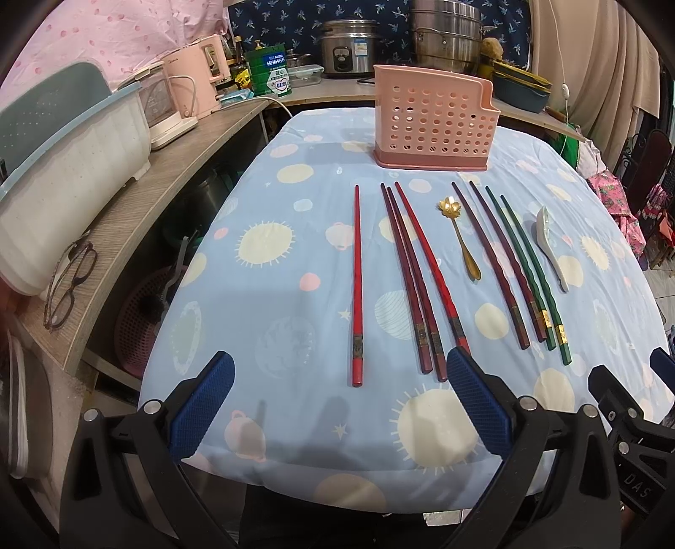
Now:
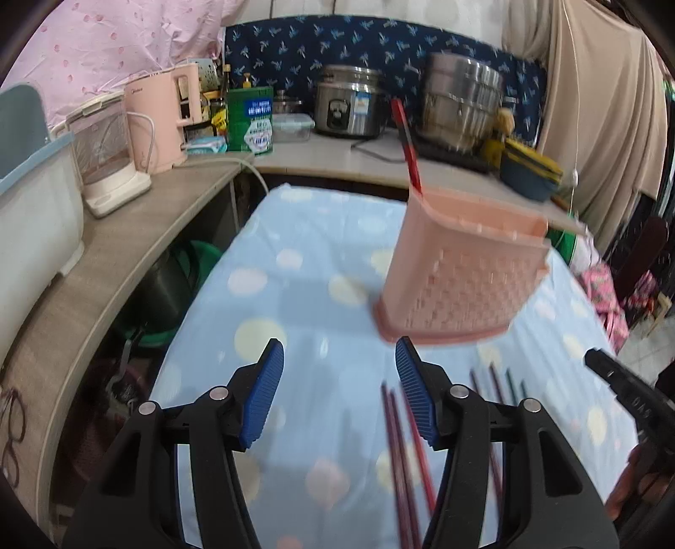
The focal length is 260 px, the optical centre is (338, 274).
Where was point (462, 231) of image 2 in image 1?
[403, 72]
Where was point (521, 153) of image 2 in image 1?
[506, 69]
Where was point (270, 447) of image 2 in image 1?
[301, 219]
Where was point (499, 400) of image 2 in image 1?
[481, 201]
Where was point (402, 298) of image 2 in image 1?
[384, 126]
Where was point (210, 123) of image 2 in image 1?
[234, 81]
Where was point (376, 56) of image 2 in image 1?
[369, 10]
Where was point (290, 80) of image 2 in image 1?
[296, 40]
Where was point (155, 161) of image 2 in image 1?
[196, 110]
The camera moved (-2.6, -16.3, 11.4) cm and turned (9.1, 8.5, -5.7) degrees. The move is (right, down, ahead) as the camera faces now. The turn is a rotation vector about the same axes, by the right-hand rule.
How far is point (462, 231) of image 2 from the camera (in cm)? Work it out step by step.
In image 1: (403, 72)
Lens distortion: too large to triangulate
Depth ≈ 16.5 cm
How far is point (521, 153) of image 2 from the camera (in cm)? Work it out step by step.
In image 1: (506, 69)
Lens distortion: too large to triangulate
Depth ≈ 58.4 cm
